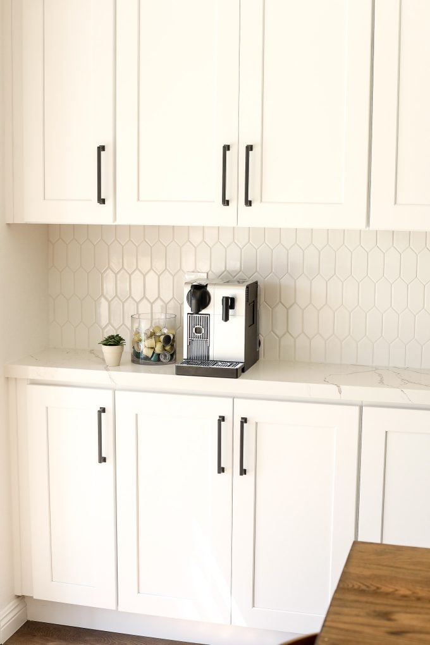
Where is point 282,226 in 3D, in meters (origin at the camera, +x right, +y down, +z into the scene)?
(0.22, -0.31, 2.39)

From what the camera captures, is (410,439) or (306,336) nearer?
(410,439)

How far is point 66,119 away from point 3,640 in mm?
1847

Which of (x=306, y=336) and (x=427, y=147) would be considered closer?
(x=427, y=147)

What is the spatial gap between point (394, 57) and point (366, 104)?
0.52 ft

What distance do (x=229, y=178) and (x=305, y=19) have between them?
539mm

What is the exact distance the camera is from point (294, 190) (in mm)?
2383

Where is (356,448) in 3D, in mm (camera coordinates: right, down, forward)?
(447, 399, 2369)

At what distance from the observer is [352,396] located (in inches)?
92.8

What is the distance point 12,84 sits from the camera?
2557mm

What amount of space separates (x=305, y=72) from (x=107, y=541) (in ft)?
5.60

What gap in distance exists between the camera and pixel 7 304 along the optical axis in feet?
8.70

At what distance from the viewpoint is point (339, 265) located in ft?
8.90

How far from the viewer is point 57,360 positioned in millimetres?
2719

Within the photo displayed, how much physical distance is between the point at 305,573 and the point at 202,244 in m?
1.23

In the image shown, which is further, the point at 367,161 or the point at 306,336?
the point at 306,336

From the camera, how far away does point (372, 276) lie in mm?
2689

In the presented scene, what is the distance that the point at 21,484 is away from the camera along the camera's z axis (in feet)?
8.81

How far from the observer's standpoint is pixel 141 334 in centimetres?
265

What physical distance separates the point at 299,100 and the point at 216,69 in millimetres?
288

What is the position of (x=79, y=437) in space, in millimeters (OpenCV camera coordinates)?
(-472, 402, 2607)
